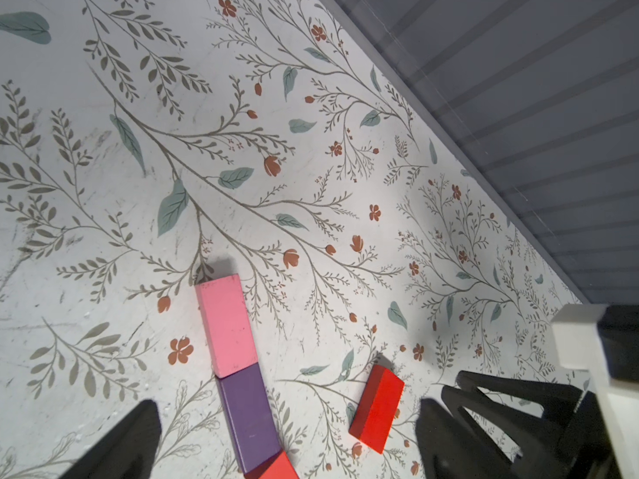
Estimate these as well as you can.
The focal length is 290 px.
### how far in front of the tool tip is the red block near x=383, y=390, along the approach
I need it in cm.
11.0 centimetres more.

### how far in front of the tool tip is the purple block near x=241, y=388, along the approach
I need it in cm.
7.2 centimetres more.

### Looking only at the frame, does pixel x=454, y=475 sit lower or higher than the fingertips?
In the frame, pixel x=454, y=475 appears lower than the fingertips.

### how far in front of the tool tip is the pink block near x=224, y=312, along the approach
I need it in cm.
9.4 centimetres more.

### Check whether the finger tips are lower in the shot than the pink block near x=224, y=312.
Yes.

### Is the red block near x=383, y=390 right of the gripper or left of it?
Right, that's it.

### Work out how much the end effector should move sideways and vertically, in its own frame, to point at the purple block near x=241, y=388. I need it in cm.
Go 3.0 centimetres to the left and 7.8 centimetres down.

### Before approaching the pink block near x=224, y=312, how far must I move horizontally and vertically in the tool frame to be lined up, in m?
In the gripper frame, pointing the fingers straight at the pink block near x=224, y=312 calls for a shift of 0.041 metres to the left and 0.036 metres down.

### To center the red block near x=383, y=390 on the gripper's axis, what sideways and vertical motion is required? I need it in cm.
The in-plane displacement from the gripper axis to the red block near x=383, y=390 amounts to 8.4 centimetres to the right and 12.8 centimetres down.

